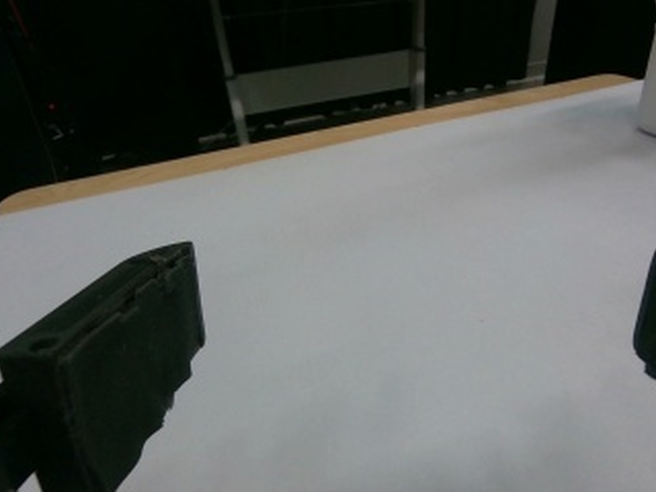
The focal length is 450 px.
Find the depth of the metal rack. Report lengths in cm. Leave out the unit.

169.3

